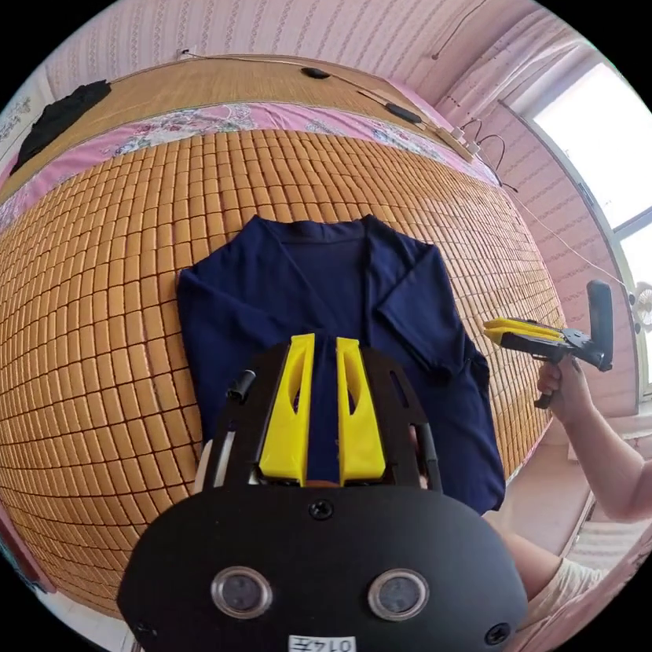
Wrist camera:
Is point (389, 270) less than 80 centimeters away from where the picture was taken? yes
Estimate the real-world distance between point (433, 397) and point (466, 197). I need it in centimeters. Close to 66.2 centimeters.
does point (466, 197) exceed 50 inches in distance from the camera no
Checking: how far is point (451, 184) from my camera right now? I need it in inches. Approximately 22.3 inches.
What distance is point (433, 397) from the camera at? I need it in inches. 12.8 inches, roughly.
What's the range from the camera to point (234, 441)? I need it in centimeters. 6.5 centimeters or so.
